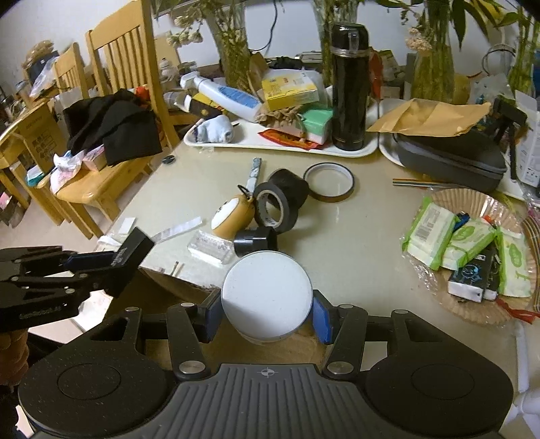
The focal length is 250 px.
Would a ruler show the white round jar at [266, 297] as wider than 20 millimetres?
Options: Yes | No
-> Yes
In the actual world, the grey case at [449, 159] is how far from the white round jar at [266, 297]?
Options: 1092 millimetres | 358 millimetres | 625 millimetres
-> 358 millimetres
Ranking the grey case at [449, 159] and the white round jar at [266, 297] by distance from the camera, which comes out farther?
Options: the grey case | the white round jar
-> the grey case
